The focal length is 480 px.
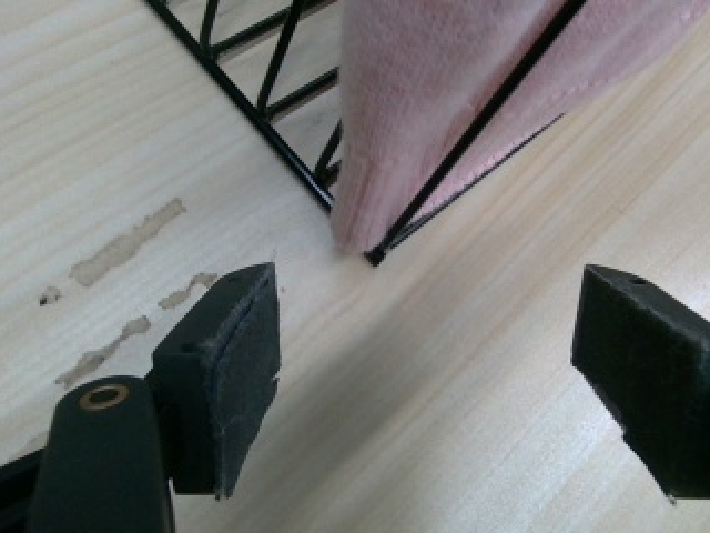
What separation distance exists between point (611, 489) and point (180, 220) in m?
0.159

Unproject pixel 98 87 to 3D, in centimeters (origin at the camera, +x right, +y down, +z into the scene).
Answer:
(-8.8, -6.2, 17.1)

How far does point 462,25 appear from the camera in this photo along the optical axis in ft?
0.254

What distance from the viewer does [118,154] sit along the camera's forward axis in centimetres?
16.4

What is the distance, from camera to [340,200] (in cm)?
13.0

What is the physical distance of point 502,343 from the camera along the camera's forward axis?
153 millimetres

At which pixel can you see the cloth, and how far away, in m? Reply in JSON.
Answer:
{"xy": [438, 101], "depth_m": 0.094}

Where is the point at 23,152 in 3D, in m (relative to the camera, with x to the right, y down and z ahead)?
(-0.107, -0.037, 0.162)

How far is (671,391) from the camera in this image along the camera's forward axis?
71 mm

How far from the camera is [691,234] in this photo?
0.170m

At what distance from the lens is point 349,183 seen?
0.392 ft

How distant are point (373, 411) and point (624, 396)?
7.8 cm

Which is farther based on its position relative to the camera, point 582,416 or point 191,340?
point 582,416

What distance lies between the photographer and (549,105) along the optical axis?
5.16 inches

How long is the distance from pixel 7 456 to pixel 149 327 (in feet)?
0.157

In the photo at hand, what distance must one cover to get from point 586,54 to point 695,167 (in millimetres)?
103

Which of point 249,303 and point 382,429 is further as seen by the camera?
point 382,429

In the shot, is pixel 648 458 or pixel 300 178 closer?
pixel 648 458
